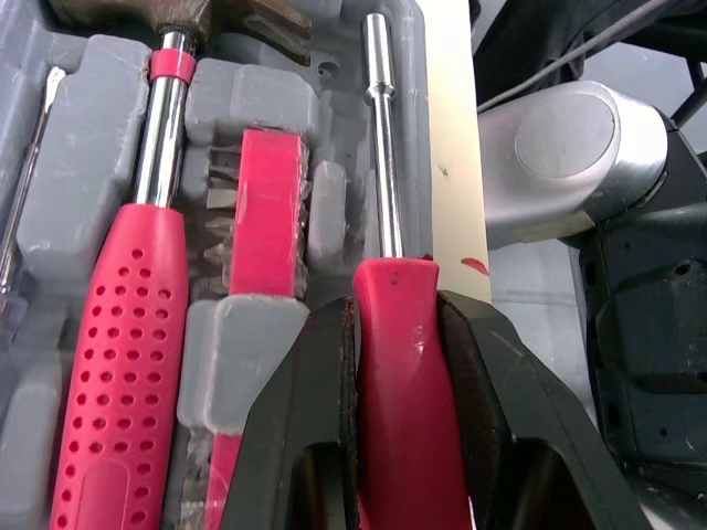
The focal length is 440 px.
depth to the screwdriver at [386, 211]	11.5 cm
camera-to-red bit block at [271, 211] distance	11.1 cm
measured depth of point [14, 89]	10.8 cm
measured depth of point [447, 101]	15.2 cm
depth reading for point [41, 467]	9.1 cm
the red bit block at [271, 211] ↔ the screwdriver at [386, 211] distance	3.0 cm
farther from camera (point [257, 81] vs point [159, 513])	Point [257, 81]
